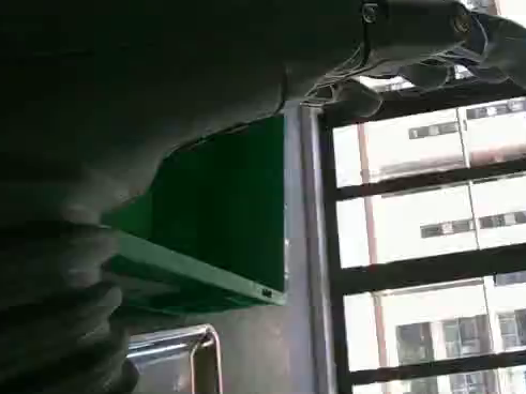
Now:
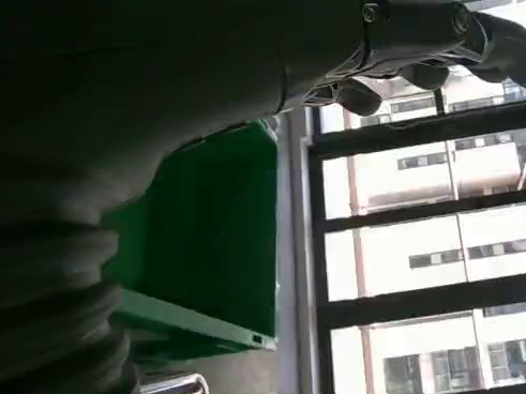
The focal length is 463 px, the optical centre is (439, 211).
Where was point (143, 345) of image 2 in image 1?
[153, 297]
